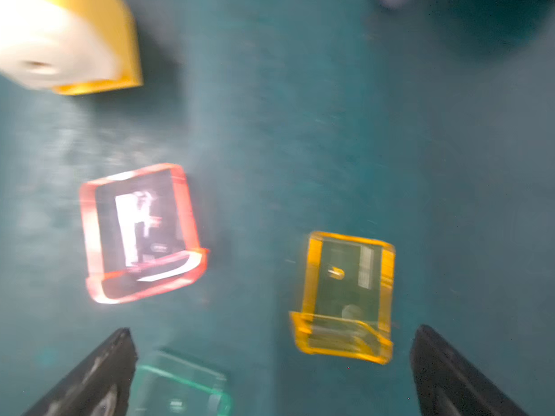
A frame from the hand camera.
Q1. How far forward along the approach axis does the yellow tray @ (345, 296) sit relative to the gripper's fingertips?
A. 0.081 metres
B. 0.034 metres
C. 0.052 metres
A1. A.

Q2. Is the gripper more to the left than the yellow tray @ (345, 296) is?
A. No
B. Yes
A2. B.

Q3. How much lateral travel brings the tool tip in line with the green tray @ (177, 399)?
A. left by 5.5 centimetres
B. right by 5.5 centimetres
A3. A.

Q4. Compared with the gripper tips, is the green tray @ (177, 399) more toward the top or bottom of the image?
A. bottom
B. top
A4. A.

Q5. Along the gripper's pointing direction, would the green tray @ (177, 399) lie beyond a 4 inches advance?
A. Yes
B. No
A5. B.

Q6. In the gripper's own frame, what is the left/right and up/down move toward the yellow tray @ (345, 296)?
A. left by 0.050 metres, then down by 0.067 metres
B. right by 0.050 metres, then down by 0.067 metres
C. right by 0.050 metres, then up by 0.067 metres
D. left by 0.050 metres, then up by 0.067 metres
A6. B.

